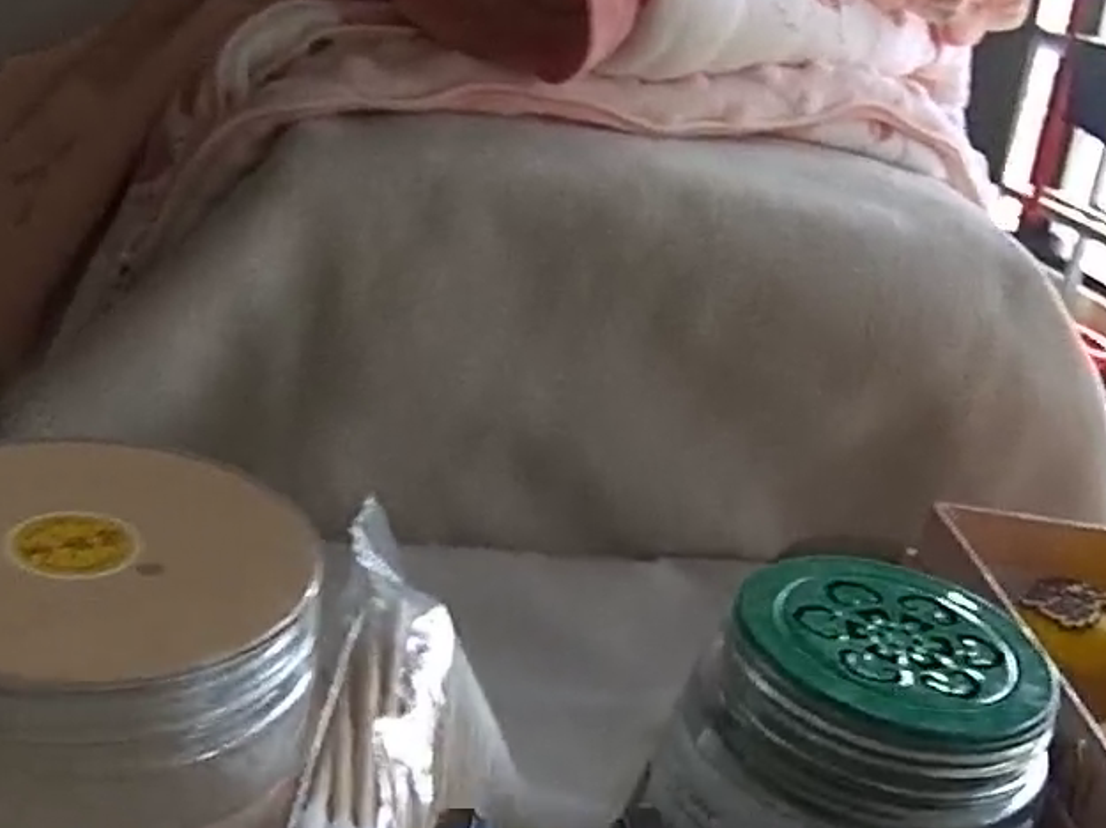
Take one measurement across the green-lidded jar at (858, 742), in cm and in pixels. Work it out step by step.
Physical span ≈ 6.9 cm
Opposite edges: (687, 689), (1037, 798)
Span in the image = √((1037 − 687)² + (798 − 689)²) = 367 px
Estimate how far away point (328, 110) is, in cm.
36.3
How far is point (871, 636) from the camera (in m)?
0.243
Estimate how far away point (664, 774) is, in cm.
25.2
